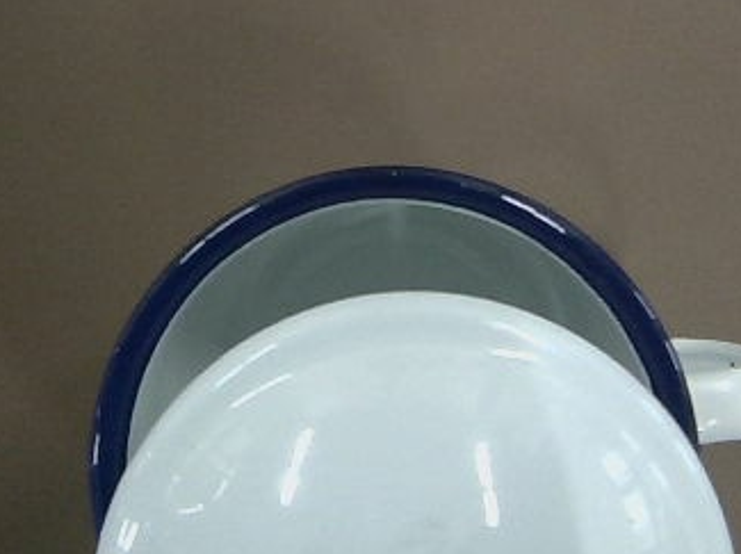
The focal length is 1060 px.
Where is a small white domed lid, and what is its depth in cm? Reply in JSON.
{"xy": [409, 489], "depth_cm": 16.3}
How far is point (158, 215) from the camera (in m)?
0.295
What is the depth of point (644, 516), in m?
0.165
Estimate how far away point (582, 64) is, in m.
0.294
